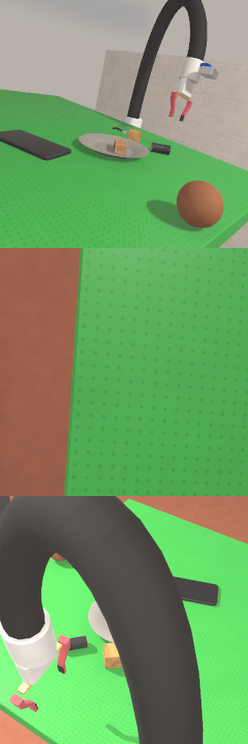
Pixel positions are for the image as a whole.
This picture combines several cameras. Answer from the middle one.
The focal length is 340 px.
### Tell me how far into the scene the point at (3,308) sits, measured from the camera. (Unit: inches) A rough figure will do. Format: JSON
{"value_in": 43}

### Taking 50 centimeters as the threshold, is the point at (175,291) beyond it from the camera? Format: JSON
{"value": false}

